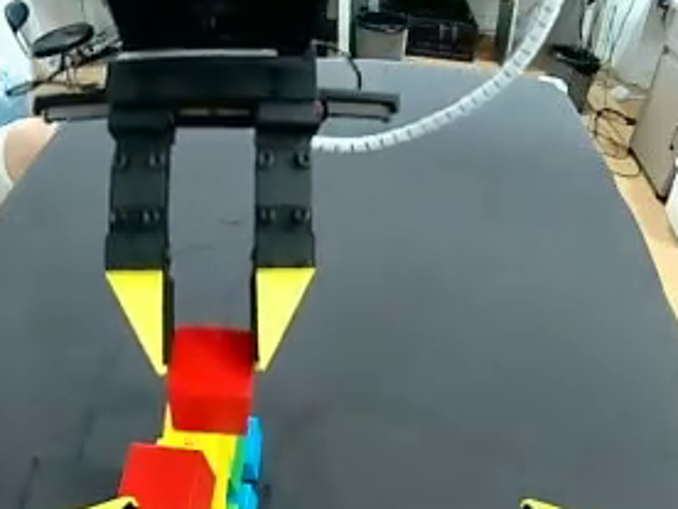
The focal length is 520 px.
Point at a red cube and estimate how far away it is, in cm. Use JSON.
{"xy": [212, 357], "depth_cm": 19.0}
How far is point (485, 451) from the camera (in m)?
0.319
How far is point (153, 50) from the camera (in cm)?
15.9
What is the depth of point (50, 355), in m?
0.364
